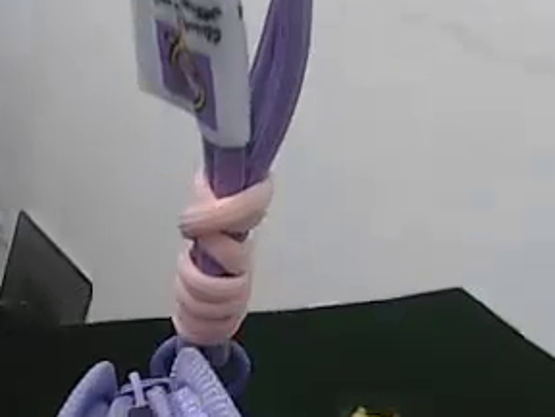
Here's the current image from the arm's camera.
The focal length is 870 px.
Could you figure out which of point 386,195 and point 79,222 is farther away? -> point 79,222
Which is closest to the camera between point 66,103 and point 326,182? -> point 326,182
Find the depth of point 415,37. A rough figure will do. Write numbers in words. -> thirty-four inches
